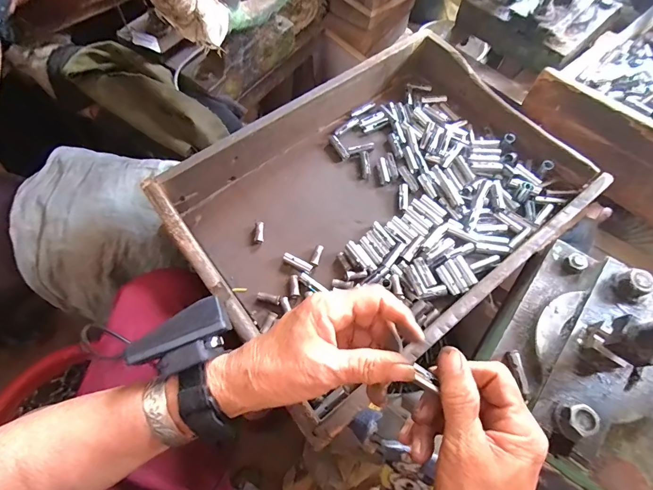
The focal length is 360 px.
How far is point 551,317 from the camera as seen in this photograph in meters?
0.362

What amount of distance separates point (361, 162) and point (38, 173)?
1.394 ft

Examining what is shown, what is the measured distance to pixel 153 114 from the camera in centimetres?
56.3

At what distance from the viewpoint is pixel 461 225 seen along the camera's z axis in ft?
1.451

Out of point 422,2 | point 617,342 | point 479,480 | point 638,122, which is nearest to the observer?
point 479,480

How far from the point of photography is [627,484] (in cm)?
31.4

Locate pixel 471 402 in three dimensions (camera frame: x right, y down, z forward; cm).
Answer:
(9.3, 10.1, 22.8)

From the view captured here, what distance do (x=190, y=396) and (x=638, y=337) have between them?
348 mm

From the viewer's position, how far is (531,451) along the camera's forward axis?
21.3cm

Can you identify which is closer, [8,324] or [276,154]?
[276,154]

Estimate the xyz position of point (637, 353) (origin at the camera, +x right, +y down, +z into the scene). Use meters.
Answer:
(0.255, 0.089, 0.293)

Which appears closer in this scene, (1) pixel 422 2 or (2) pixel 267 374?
(2) pixel 267 374

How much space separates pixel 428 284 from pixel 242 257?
0.224 meters

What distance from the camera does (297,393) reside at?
237 millimetres

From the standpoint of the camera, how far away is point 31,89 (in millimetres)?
745

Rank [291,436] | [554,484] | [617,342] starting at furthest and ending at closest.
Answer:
[291,436], [554,484], [617,342]

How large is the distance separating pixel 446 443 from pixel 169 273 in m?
0.325

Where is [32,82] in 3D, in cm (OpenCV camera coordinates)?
(-61.2, -33.9, 74.2)

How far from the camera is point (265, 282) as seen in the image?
1.396ft

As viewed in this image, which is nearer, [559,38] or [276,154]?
[276,154]

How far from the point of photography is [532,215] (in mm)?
444

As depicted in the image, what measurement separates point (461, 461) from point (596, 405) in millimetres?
199

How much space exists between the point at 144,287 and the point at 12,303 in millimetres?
578
